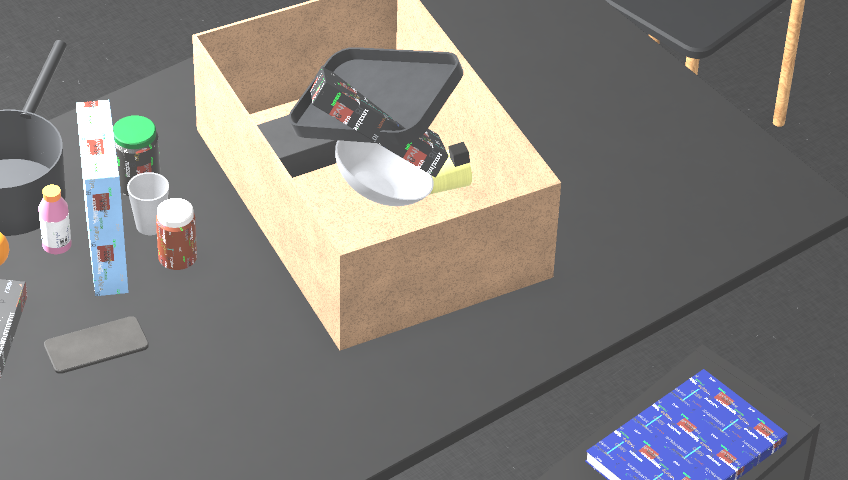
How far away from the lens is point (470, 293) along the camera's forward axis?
169.64 inches

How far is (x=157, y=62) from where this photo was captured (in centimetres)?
608.2

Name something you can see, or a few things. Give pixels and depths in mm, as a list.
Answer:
- phone [96,344]: 4233 mm
- box [102,197]: 4169 mm

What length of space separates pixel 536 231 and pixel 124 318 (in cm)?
69.7

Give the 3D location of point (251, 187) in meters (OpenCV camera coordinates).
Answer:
(-0.296, -0.090, 4.427)

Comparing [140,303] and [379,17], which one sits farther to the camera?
[379,17]

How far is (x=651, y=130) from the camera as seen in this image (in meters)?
4.657

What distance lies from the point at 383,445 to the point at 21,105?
7.038 feet

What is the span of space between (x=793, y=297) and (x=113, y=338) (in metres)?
1.870

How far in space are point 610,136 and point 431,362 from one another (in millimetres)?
648

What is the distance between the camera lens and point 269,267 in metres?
4.383

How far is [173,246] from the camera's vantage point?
4.326 metres

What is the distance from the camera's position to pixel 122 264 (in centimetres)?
428.2

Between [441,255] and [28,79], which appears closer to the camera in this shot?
[441,255]

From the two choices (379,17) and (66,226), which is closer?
(66,226)

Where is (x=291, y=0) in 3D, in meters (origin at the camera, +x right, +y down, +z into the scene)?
(-0.321, -0.580, 6.259)

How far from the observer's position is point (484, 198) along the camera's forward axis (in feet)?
14.810

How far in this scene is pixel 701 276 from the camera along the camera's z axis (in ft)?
14.416
